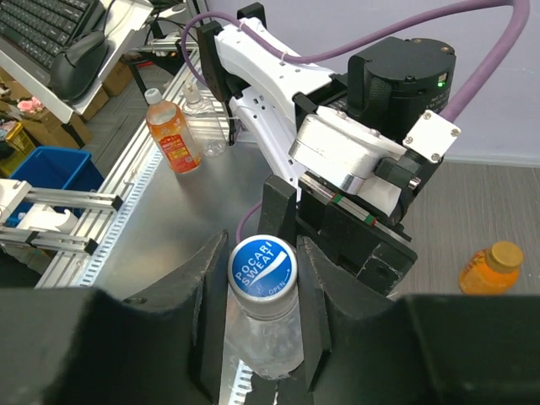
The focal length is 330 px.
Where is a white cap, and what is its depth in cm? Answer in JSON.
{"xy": [153, 94], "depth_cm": 66.0}
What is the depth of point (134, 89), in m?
2.549
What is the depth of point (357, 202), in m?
0.198
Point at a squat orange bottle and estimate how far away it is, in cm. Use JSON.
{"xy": [492, 272], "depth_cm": 46.3}
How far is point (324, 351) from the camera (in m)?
0.077
